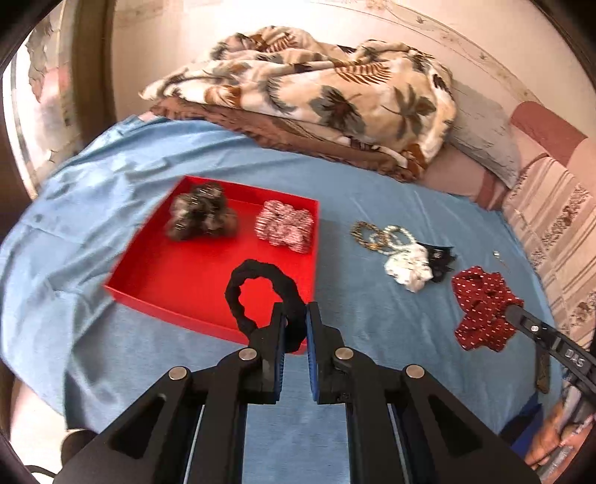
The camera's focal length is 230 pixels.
| the red tray near (x=209, y=283) to the black scrunchie near (x=260, y=294) dist | 6 centimetres. |
| distance camera to the red tray near (x=209, y=283) | 26 centimetres. |
| camera distance the spot at pixel (x=399, y=104) minus the spot at pixel (x=250, y=400) | 36 centimetres. |
| viewer distance to the black scrunchie near (x=260, y=294) | 27 centimetres. |
| range to the spot at pixel (x=285, y=177) | 46 centimetres. |
| closest to lens, the spot at pixel (x=192, y=268) or the spot at pixel (x=270, y=126) | The spot at pixel (x=192, y=268). |
